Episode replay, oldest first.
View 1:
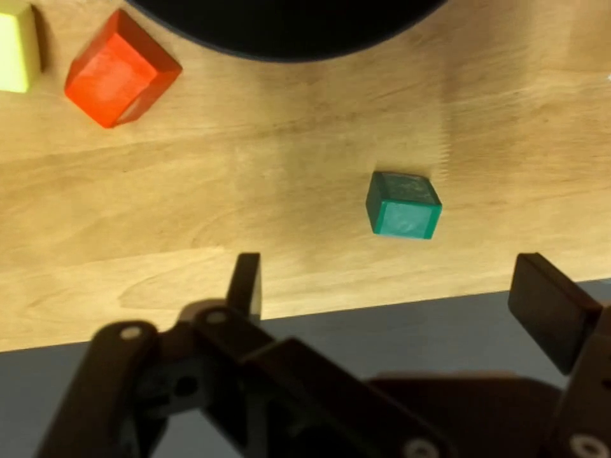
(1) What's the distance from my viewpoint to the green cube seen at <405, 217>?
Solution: about 10.0 in
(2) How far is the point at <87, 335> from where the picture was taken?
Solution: about 13.5 in
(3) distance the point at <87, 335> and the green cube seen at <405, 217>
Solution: about 9.7 in
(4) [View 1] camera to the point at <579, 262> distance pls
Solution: about 12.6 in
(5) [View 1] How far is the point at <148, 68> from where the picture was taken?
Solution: about 8.2 in
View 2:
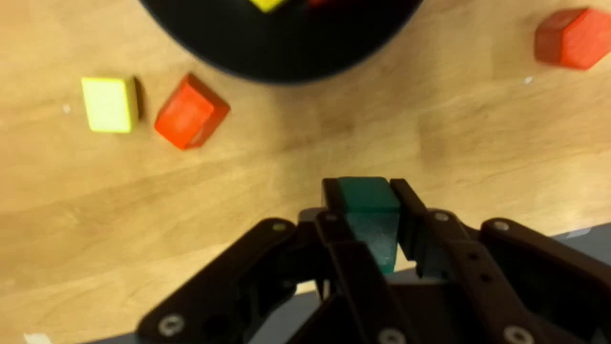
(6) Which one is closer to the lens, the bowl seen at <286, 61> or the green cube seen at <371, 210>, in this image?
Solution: the green cube
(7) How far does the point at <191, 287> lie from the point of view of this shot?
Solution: about 3.5 in
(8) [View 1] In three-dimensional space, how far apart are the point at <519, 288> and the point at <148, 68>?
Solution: about 6.9 in
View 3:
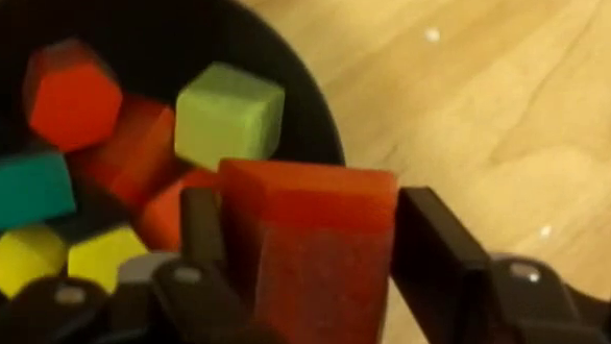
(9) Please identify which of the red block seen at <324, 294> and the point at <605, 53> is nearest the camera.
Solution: the red block seen at <324, 294>
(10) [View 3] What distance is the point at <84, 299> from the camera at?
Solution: about 4.4 in
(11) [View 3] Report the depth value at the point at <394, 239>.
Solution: about 6.9 in
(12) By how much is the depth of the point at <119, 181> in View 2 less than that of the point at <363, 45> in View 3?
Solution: 3.0 in
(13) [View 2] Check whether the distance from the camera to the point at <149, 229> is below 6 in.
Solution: no
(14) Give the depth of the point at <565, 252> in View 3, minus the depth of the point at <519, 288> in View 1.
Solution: 9.1 in
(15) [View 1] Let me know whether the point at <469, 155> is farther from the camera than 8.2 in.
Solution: yes
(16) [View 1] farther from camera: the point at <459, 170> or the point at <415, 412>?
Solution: the point at <459, 170>
